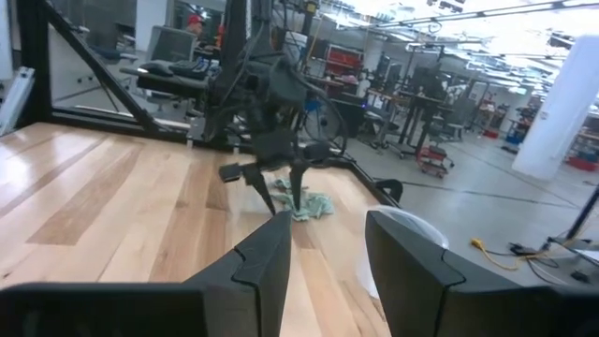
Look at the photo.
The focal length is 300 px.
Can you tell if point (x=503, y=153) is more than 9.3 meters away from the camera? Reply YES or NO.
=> NO
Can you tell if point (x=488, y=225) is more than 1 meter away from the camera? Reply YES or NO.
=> YES
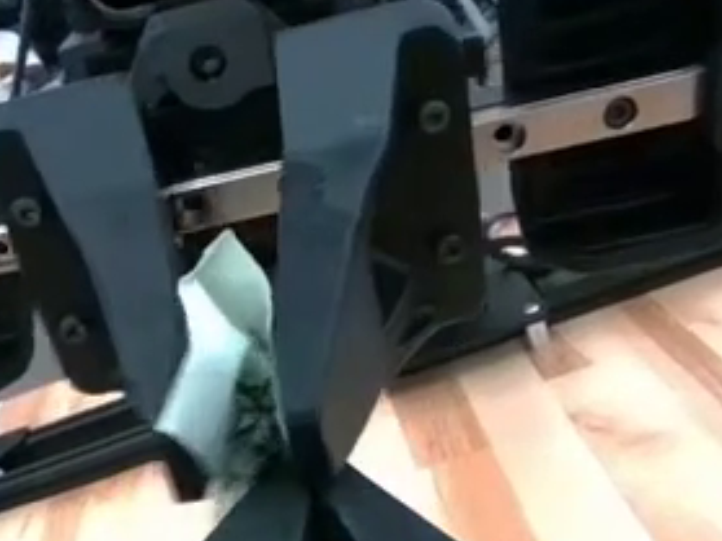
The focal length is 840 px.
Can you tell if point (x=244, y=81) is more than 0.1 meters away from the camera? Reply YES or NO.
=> YES
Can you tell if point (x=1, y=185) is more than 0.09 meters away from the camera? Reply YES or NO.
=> YES
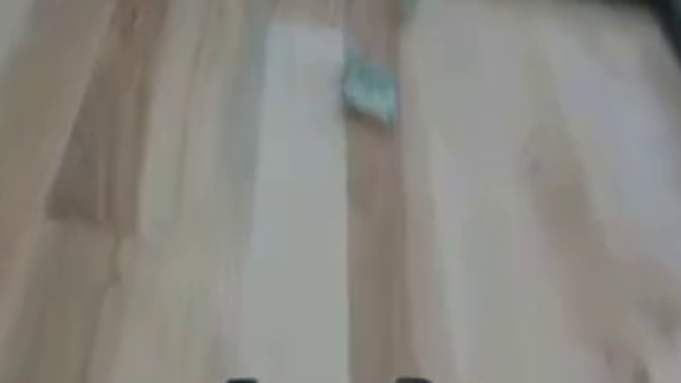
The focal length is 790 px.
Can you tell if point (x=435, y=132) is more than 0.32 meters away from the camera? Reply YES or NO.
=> YES
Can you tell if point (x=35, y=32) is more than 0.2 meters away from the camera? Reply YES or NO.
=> YES
